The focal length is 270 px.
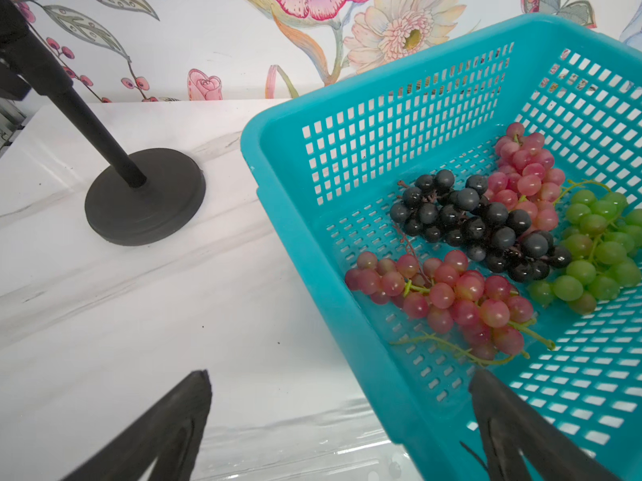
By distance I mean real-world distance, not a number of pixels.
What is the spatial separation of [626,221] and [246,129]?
316 mm

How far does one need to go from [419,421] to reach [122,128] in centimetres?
43.1

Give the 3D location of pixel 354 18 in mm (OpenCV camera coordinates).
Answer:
(40, -240, 304)

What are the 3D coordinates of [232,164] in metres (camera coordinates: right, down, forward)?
(-0.101, -0.082, 0.318)

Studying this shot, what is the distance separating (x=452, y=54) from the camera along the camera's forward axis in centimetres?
21.9

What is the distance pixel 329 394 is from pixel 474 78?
292 mm

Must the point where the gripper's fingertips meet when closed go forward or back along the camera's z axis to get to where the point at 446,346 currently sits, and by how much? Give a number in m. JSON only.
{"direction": "forward", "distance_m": 0.100}

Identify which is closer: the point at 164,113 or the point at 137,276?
the point at 137,276

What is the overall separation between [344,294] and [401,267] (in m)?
0.095

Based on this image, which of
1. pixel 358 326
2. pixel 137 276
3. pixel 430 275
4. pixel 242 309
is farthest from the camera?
pixel 137 276

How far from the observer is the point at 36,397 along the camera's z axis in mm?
216

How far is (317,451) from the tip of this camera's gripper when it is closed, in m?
0.125

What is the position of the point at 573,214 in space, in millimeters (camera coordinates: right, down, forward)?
(223, -22, 221)

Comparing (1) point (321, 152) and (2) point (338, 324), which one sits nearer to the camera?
(2) point (338, 324)

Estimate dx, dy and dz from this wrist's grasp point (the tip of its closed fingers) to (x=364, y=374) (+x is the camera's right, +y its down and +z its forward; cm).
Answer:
(1.2, 0.7, 2.2)

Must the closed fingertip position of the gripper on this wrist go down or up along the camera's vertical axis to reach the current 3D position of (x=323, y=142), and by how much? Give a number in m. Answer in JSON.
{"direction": "up", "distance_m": 0.123}

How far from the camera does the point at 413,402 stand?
0.353 ft

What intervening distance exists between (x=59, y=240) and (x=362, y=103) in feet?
1.023

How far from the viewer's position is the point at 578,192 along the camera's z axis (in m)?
0.233

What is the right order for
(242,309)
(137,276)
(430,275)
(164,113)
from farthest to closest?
(164,113)
(137,276)
(242,309)
(430,275)

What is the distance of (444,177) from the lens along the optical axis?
23.4 centimetres

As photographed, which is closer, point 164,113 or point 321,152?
point 321,152

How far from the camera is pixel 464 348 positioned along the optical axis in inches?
7.50

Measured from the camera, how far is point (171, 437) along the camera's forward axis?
80mm

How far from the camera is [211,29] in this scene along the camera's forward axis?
12.48 inches

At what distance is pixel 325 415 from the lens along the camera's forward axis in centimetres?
19.6

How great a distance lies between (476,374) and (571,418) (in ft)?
0.292
